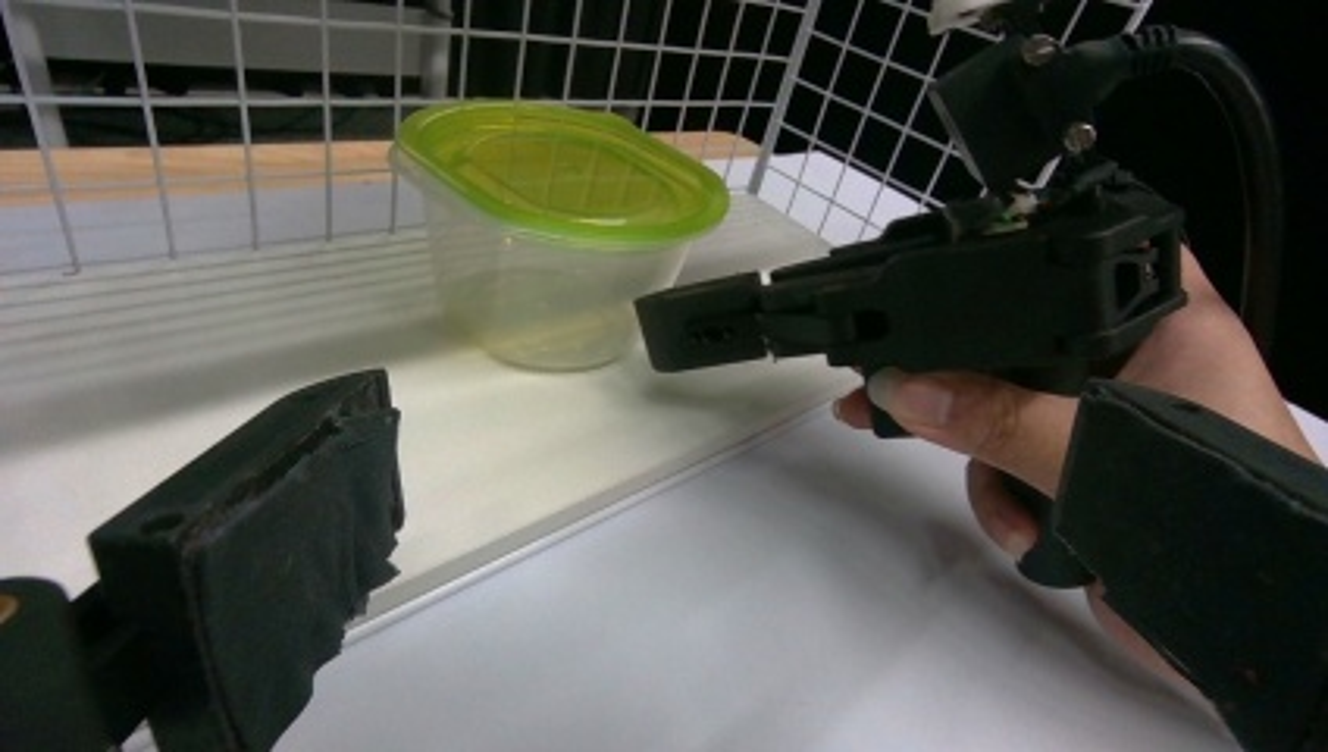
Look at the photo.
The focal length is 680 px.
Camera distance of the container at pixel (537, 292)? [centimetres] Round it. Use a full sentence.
The container at pixel (537, 292) lies at roughly 21 cm from the camera.
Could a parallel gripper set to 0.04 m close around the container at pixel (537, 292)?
No.
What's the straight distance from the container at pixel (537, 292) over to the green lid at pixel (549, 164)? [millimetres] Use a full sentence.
From the container at pixel (537, 292) to the green lid at pixel (549, 164) it is 72 mm.
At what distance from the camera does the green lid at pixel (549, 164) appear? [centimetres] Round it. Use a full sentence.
In camera coordinates, the green lid at pixel (549, 164) has a depth of 26 cm.
